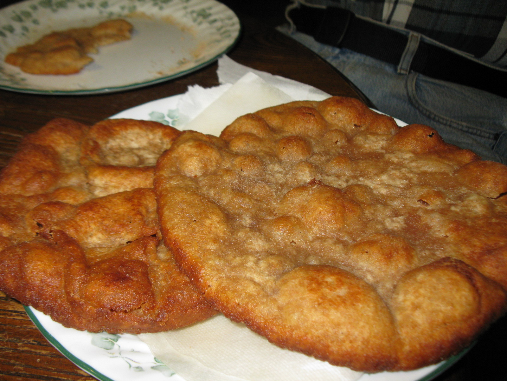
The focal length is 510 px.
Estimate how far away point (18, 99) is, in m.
0.383
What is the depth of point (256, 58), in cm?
41.8
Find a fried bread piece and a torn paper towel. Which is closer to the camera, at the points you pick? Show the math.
Fried bread piece: pixel (68, 48), depth: about 43.0 cm
Torn paper towel: pixel (238, 97), depth: about 35.2 cm
Comparison: 35.2 < 43.0
Closer: torn paper towel
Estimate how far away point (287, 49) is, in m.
0.426
